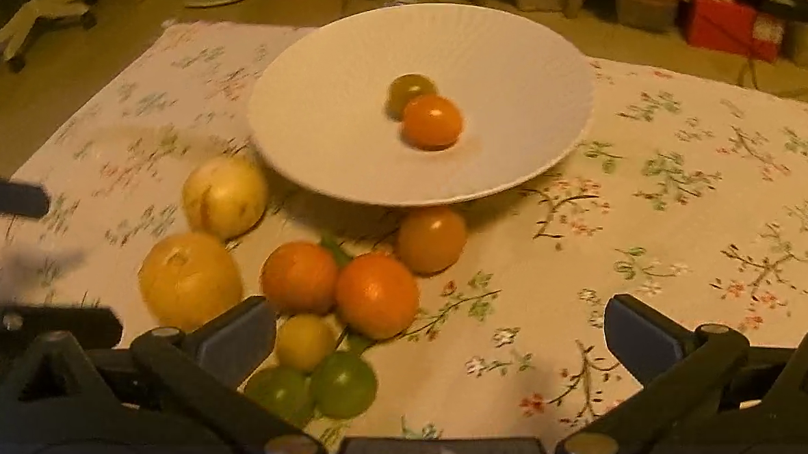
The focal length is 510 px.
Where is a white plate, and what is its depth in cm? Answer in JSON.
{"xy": [518, 83], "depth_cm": 33.1}
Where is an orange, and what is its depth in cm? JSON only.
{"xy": [377, 290], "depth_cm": 21.3}
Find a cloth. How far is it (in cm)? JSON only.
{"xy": [776, 219], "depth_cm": 25.2}
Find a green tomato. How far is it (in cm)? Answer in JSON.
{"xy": [343, 382], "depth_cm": 19.0}
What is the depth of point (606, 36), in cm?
106.6
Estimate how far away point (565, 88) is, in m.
0.304
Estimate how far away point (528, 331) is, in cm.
21.6
